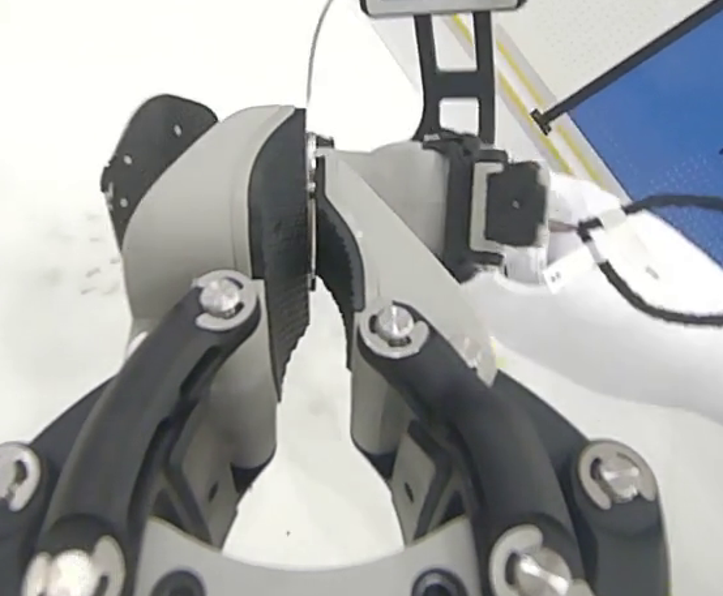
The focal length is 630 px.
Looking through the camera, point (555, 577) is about 2.8 inches away.
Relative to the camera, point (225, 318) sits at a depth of 3.6 inches.
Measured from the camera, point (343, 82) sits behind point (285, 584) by 19.8 inches.
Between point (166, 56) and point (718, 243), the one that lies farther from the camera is point (718, 243).
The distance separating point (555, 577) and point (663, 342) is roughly 12.4 inches.
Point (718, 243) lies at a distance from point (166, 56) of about 121.7 inches.
